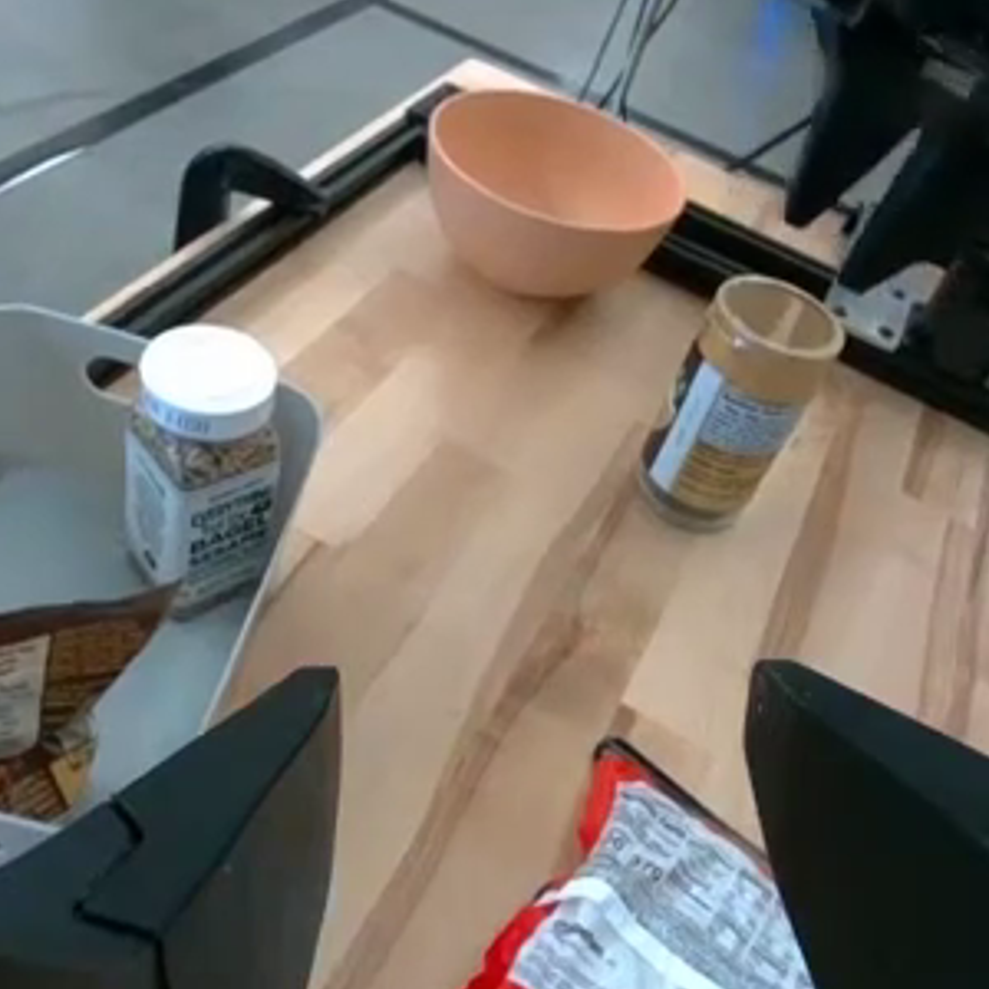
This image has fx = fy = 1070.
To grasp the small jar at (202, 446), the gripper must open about 5 centimetres.
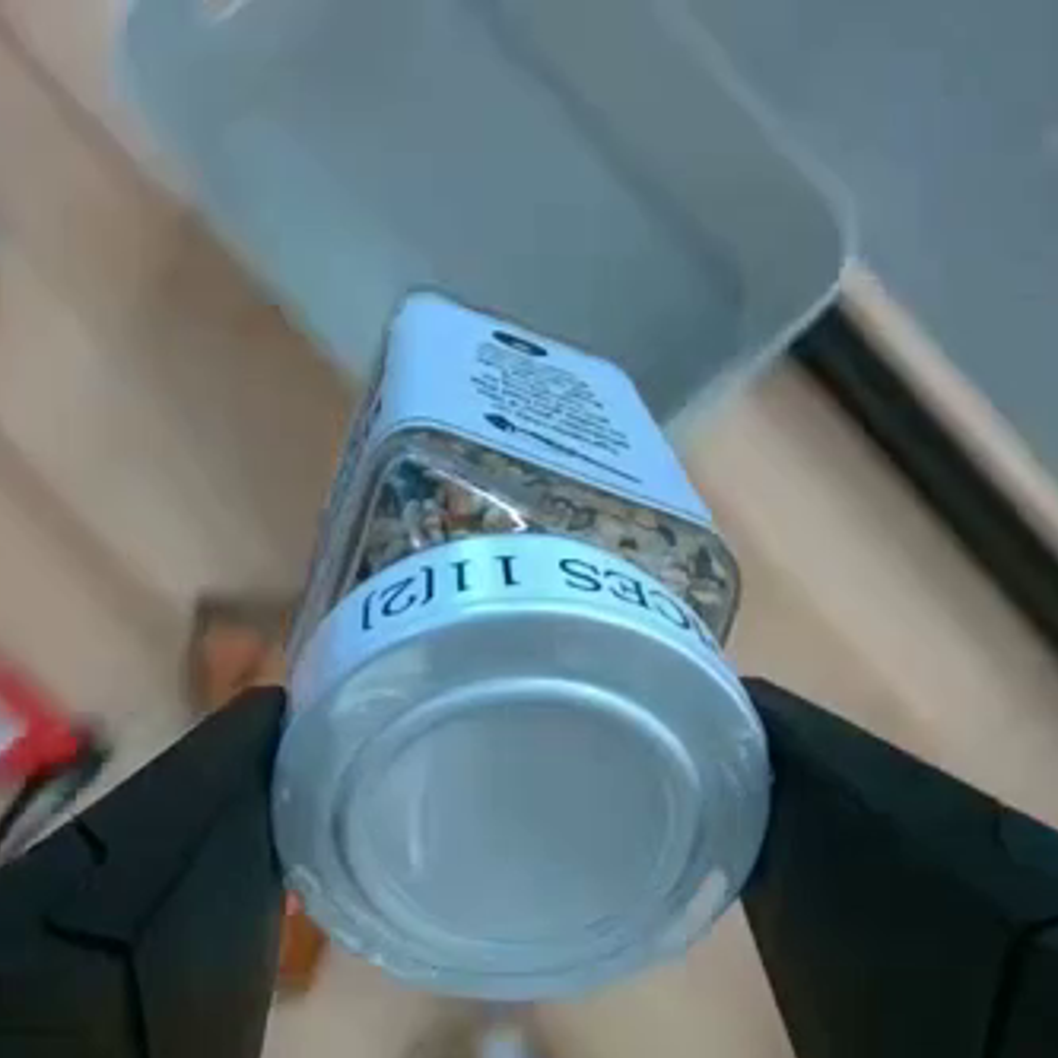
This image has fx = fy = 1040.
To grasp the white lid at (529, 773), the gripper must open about 4 centimetres.
